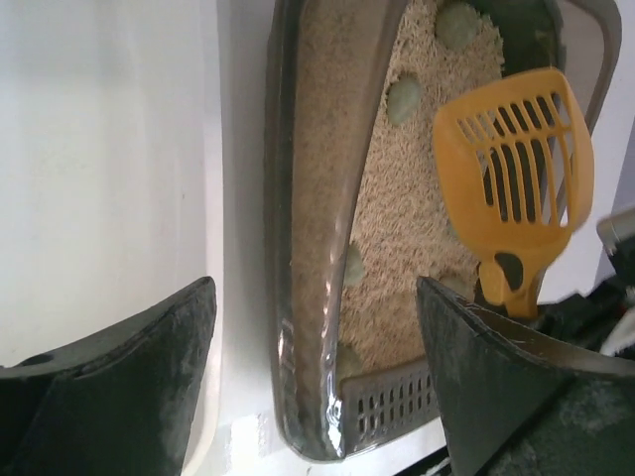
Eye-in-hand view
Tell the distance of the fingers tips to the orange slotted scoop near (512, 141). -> approx. 187 millimeters
